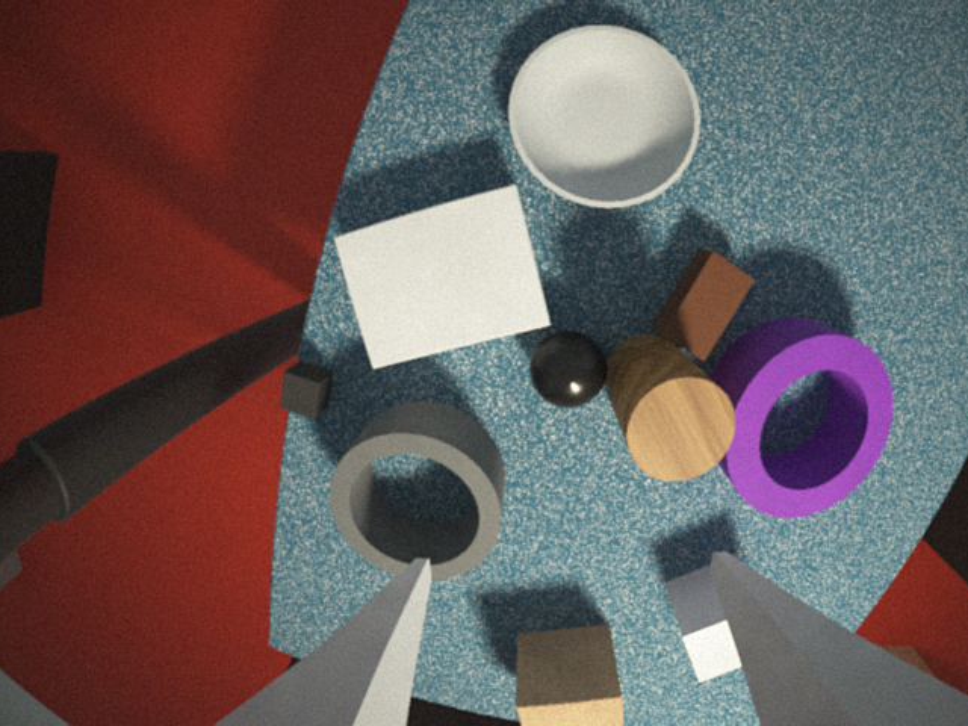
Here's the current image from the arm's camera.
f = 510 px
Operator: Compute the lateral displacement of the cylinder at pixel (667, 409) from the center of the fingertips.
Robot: Right: 0.049 metres.
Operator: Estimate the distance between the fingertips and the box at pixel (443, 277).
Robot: 0.172 metres.
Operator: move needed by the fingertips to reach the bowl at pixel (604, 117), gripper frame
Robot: Right: 0.029 metres / up: 0.147 metres / forward: 0.176 metres.
